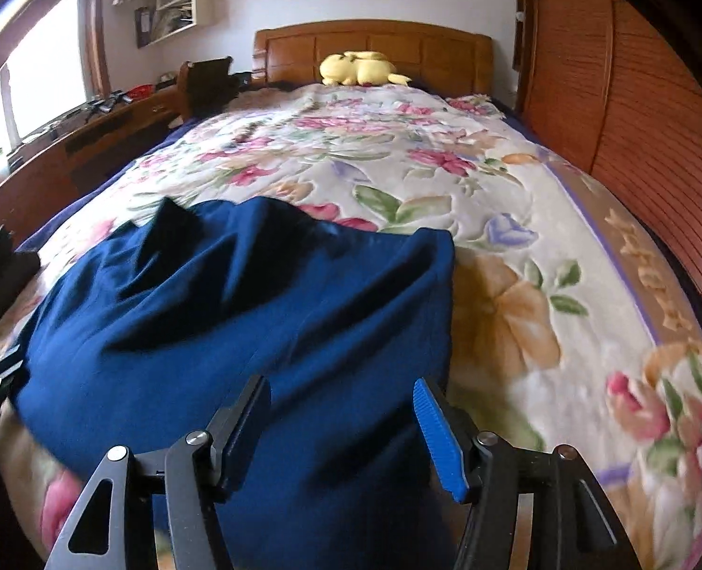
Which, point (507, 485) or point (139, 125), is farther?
point (139, 125)

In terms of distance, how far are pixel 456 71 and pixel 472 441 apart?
5.810 feet

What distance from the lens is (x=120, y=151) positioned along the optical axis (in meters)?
1.06

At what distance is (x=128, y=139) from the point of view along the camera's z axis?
108.5cm

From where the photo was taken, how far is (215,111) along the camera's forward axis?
119.3 cm

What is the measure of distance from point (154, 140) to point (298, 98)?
2.931 feet

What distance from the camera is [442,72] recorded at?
1232 mm

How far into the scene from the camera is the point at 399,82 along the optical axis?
123.3 centimetres

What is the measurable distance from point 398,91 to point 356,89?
0.657ft

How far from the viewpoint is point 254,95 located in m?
1.28

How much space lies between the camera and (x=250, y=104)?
121.7 cm

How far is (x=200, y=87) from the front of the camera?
1.04 m

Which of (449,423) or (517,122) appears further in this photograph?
(517,122)

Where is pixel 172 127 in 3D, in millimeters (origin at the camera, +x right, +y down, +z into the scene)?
(-1042, -959, 1304)

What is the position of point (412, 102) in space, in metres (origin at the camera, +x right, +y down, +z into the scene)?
(0.270, -0.809, 1.086)

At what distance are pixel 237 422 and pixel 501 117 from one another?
1503 mm

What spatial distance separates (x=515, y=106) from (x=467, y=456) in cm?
153.1

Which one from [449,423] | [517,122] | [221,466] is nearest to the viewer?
[221,466]

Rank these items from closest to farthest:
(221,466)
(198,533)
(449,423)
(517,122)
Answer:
1. (198,533)
2. (221,466)
3. (449,423)
4. (517,122)

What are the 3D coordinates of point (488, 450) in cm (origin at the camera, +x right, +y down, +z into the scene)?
(3.8, 4.5, 6.5)

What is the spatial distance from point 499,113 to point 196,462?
5.086ft

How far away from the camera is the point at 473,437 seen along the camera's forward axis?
0.237ft
